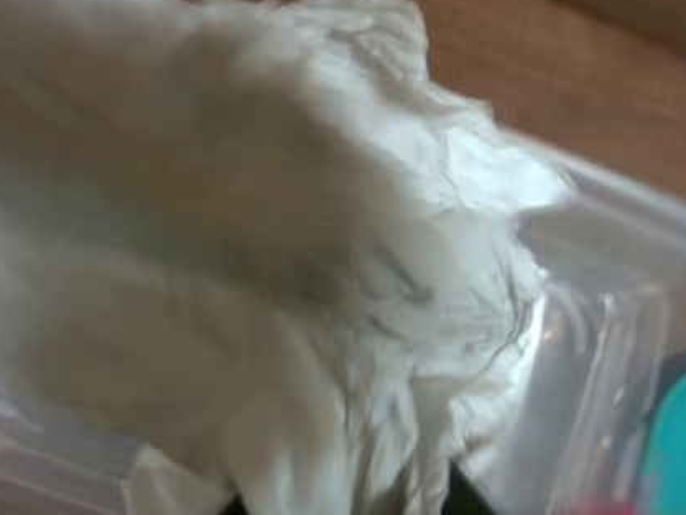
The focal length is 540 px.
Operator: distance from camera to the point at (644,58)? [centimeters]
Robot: It's 28.8 cm away.
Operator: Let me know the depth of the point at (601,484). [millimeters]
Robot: The camera is 255 mm from the point at (601,484).
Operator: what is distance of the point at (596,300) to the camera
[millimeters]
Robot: Roughly 261 mm.
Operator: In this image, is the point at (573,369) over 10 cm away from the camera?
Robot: Yep.
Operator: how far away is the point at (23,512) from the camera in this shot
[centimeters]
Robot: Roughly 24.8 cm from the viewpoint.
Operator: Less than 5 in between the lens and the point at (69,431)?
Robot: Nope.
